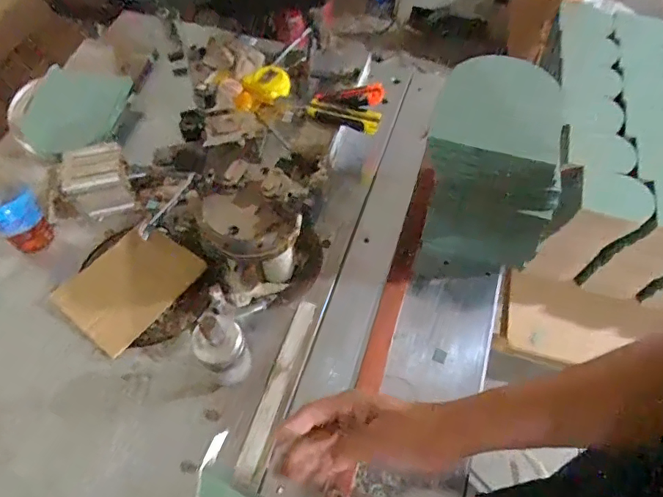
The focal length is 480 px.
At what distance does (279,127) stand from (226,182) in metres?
0.282

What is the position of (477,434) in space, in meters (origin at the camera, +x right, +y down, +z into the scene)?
(0.122, 0.156, 0.403)

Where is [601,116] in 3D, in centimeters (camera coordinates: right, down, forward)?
(73.6, -36.1, 131.6)

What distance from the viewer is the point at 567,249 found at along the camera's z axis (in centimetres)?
129.3

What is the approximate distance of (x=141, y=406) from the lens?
23.07 inches

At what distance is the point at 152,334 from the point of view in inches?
24.77

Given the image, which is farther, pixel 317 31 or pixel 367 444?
pixel 317 31

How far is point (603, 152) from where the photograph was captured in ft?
4.150

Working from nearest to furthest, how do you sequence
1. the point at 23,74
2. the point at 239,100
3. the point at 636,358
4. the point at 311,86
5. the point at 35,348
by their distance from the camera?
the point at 636,358 < the point at 35,348 < the point at 239,100 < the point at 311,86 < the point at 23,74

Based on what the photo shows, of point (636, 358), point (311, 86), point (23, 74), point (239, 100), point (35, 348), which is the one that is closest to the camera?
point (636, 358)

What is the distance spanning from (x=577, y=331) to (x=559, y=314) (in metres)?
0.065

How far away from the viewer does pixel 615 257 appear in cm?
128.0

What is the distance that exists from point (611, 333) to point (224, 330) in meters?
1.221

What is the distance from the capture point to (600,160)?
49.22 inches

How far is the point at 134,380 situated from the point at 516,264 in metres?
0.527

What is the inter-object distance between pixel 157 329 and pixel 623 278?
122.8 cm

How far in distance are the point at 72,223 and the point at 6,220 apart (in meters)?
0.085

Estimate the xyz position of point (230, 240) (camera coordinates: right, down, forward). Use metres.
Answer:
(-0.119, -0.009, 0.569)

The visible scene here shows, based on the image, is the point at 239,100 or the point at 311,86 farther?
the point at 311,86

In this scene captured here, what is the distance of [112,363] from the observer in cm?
61.0

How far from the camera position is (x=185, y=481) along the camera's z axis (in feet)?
1.765

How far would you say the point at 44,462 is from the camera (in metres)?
0.547
